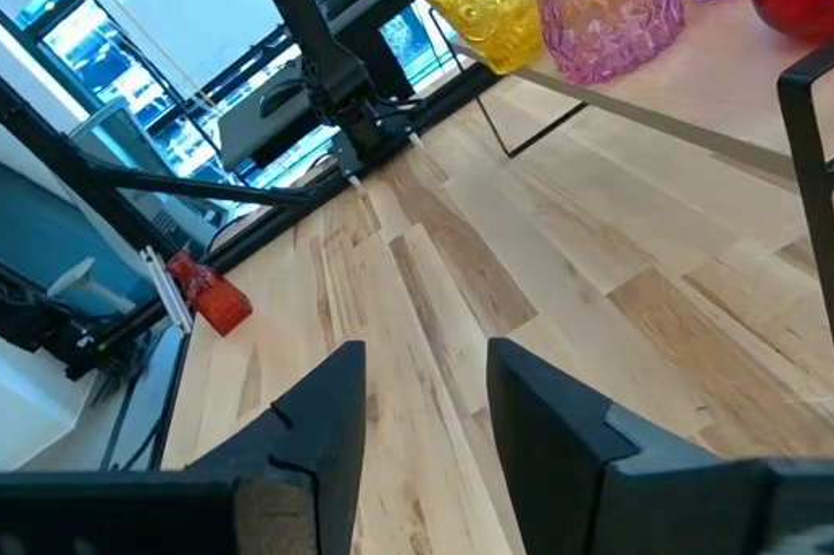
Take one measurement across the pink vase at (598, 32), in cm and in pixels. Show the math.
True size ≈ 6.7 cm
Edge pixels: (544, 32), (678, 32)
Size in pixels = 678 - 544 = 134 px
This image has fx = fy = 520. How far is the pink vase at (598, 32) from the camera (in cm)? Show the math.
Depth = focal length × true size / size in pixels = 520 × 6.7 / 134 = 26.0 cm
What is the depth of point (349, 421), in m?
0.077
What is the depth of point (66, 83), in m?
3.354
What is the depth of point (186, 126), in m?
3.501
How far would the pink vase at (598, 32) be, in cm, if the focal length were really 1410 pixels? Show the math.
Depth = focal length × true size / size in pixels = 1410 × 6.7 / 134 = 70.5 cm
